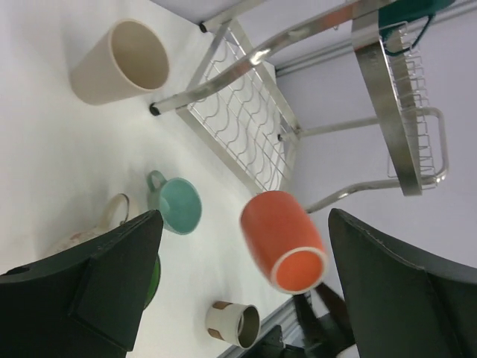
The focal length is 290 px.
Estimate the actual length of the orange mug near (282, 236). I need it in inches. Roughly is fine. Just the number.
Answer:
5
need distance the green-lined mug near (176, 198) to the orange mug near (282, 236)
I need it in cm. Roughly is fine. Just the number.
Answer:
28
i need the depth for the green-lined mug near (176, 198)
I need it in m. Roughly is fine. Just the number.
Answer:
0.51
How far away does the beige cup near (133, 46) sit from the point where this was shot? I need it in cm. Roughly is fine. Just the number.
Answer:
39
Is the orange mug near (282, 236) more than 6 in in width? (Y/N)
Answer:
N
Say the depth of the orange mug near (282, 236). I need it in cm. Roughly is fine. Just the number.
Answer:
28
